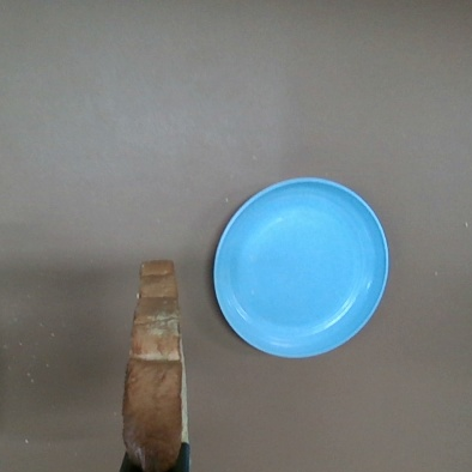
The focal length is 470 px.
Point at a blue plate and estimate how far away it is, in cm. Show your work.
Position in the image: (300, 262)
Edge pixels: (301, 179), (301, 356)
Span in the image = 356 - 179 = 177 px
Real span ~ 19.9 cm
Distance = focal length * real span / span in the image = 470 * 19.9 / 177 = 52.8 cm
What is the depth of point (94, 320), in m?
0.515
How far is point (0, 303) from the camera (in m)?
0.498
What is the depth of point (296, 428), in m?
0.576
